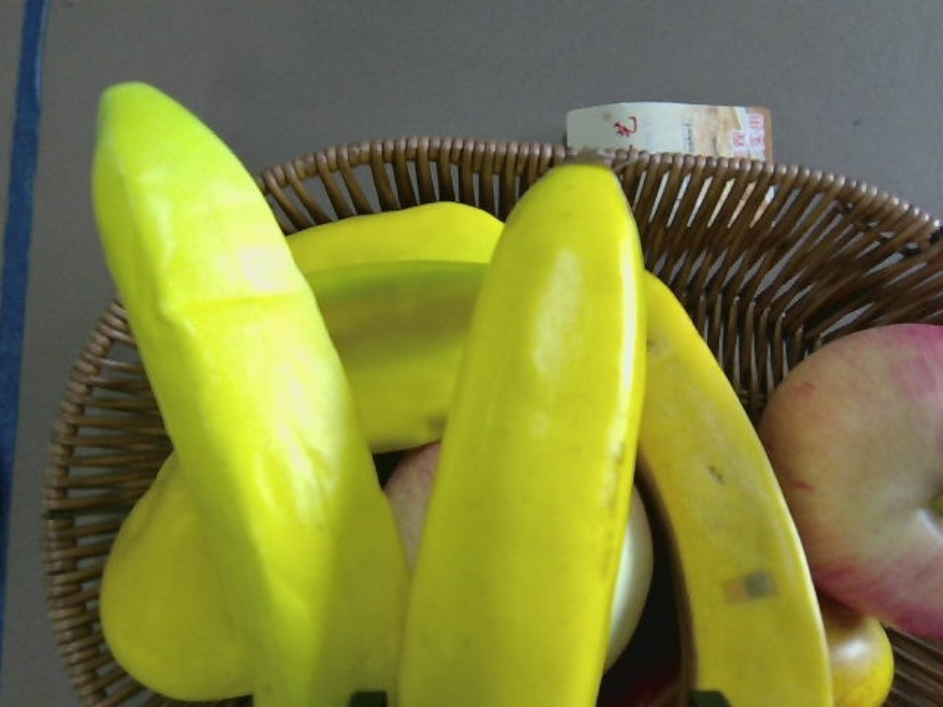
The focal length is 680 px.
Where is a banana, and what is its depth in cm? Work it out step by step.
Position in the image: (755, 637)
Opposite edges: (659, 509), (775, 482)
Size in pixels = √((775 − 659)² + (509 − 482)²) = 119 px
Actual size ≈ 2.8 cm
Distance from the camera = focal length × actual size / size in pixels = 680 × 2.8 / 119 = 16.0 cm
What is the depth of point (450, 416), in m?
0.13
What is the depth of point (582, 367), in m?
0.13
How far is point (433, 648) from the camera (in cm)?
12.3
